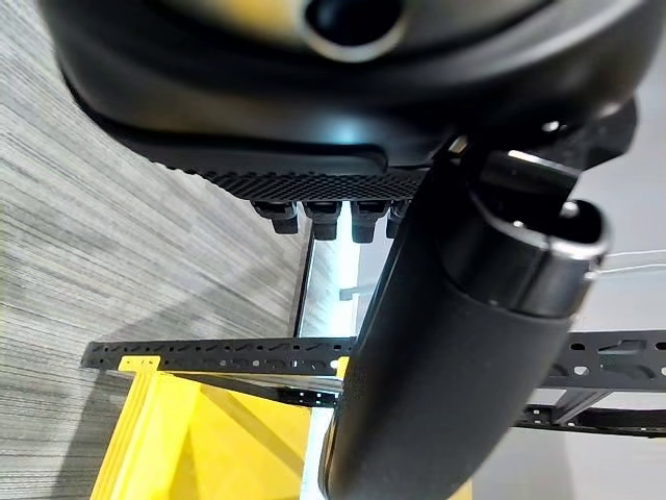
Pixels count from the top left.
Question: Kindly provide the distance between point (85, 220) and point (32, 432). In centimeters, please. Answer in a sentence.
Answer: Point (85, 220) and point (32, 432) are 33.7 cm apart.

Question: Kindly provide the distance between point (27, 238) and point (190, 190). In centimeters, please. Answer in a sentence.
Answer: Point (27, 238) and point (190, 190) are 32.1 cm apart.

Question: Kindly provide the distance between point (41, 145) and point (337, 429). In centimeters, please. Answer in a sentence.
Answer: Point (41, 145) and point (337, 429) are 67.5 cm apart.

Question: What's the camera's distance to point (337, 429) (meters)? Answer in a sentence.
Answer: Relative to the camera, point (337, 429) sits at a depth of 0.085 m.

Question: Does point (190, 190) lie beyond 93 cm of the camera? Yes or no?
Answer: No

